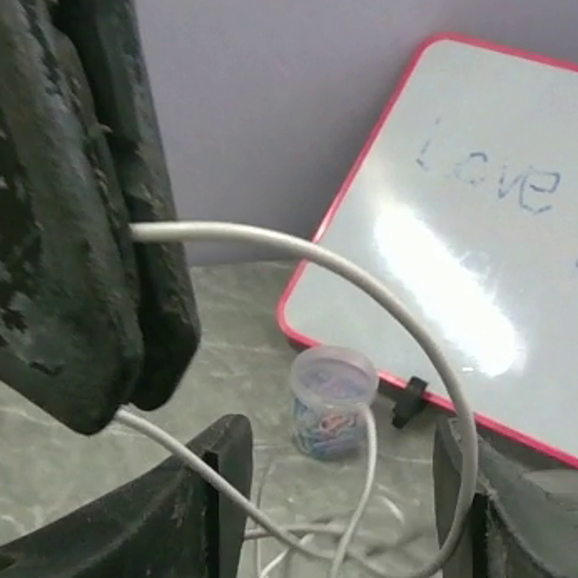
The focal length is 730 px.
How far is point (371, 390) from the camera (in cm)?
48.8
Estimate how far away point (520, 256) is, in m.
0.546
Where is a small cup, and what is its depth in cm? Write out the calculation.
Location: (333, 373)
Opposite edges: (314, 456), (341, 347)
Size in pixels = sqrt((341 - 314)^2 + (456 - 347)^2) = 112 px
Physical size ≈ 7.6 cm
Depth = focal length * physical size / size in pixels = 730 * 7.6 / 112 = 49.5 cm
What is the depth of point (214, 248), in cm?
66.5
